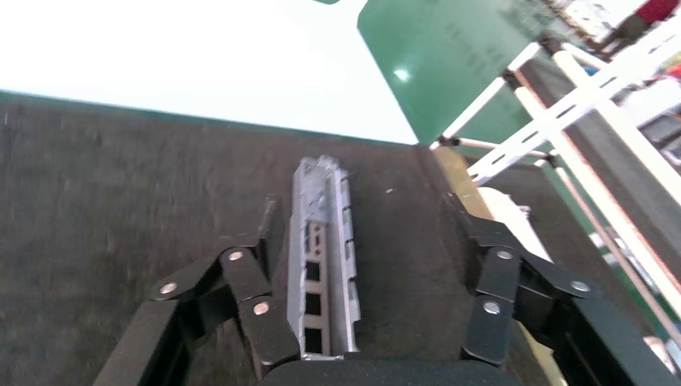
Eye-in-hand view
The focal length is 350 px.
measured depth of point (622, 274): 134.4 cm
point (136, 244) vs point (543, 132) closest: point (136, 244)
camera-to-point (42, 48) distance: 31.9 cm
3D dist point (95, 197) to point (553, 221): 146.5 cm
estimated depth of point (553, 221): 131.0 cm
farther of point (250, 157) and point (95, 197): point (250, 157)
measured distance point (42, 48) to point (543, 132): 53.7 cm
